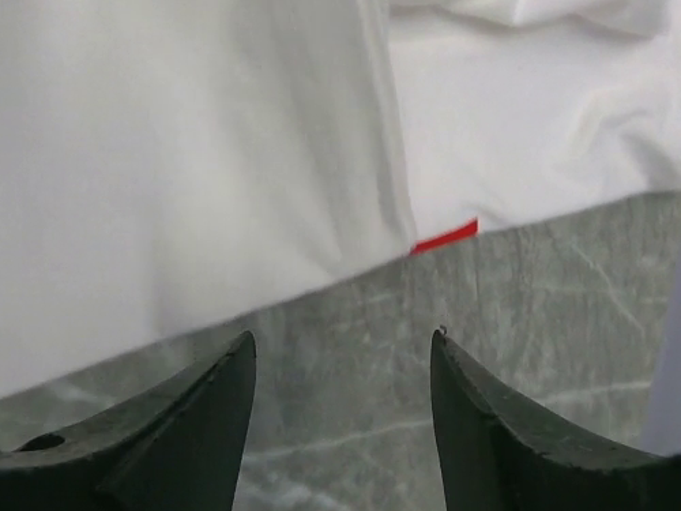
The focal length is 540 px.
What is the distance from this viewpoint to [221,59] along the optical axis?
0.180 metres

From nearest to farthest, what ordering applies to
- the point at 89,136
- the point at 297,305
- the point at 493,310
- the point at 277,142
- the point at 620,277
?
the point at 89,136 → the point at 277,142 → the point at 297,305 → the point at 493,310 → the point at 620,277

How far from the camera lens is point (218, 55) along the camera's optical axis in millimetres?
180

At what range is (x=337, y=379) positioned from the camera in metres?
0.245

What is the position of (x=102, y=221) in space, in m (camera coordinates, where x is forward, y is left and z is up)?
(0.180, 0.079, 0.011)

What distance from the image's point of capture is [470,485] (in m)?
0.090

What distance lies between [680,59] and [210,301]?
0.850 ft

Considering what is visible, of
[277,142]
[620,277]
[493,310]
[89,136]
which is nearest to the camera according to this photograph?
[89,136]

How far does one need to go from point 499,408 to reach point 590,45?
0.712 ft

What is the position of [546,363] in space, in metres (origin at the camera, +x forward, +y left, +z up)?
(0.310, -0.122, -0.064)

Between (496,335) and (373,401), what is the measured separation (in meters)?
0.077

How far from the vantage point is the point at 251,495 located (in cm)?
24.5

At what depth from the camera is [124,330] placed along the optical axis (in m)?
0.195

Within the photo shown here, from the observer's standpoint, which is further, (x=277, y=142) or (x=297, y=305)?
(x=297, y=305)

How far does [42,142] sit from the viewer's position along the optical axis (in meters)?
0.166

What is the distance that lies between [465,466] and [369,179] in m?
0.143

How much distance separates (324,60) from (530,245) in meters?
0.144

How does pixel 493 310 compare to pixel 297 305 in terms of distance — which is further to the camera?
pixel 493 310

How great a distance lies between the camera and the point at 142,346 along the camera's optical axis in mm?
200

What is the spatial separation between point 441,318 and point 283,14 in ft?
0.500

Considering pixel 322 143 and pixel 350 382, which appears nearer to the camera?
pixel 322 143

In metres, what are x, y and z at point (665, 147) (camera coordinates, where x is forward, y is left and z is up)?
(0.280, -0.173, 0.057)

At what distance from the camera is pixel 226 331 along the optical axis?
0.214 metres
